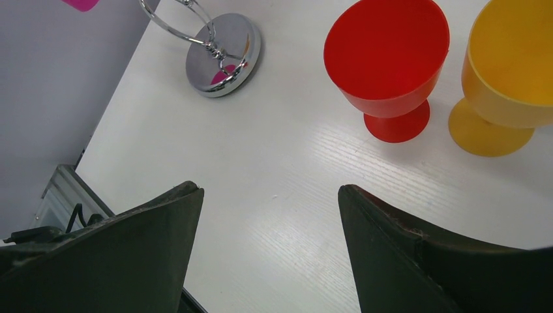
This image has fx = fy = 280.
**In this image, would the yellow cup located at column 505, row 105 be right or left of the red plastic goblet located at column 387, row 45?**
right

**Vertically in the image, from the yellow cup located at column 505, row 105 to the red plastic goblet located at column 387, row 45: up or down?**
up

